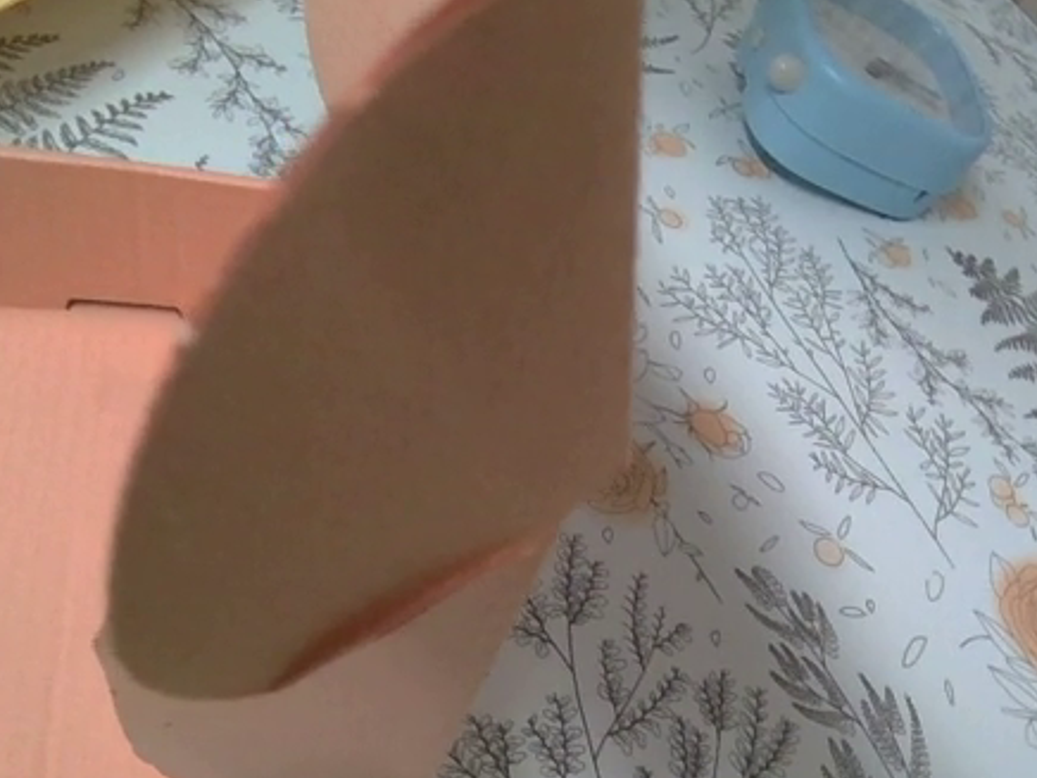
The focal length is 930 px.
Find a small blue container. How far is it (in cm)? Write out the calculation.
Location: (864, 101)
Opposite edges: (745, 32), (977, 158)
Size in pixels = √((977 − 745)² + (158 − 32)²) = 264 px
Physical size ≈ 9.8 cm
Distance = focal length × physical size ÷ size in pixels = 930 × 9.8 ÷ 264 = 34.5 cm
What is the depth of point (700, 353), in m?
0.288
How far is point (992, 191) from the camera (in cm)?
39.9
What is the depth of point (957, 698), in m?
0.246
